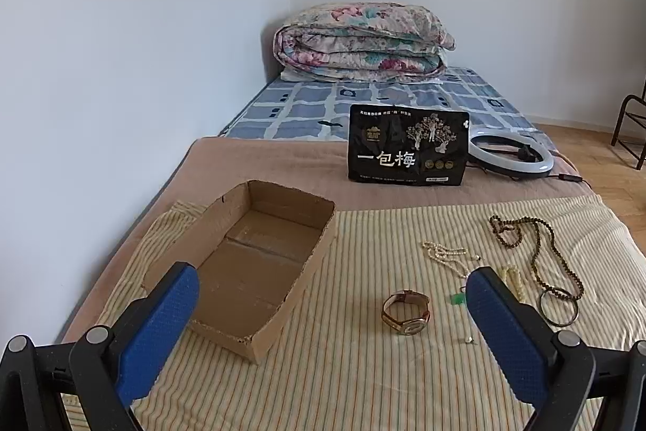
Input: Suppose a gap were cut just big enough for the black snack bag at column 397, row 145 to drop through. Could the brown-strap watch be dropped through it?
Output: yes
Input: In a largest-first ranking, would it be wrong to place the black snack bag at column 397, row 145 ahead of the brown-strap watch?
Output: no
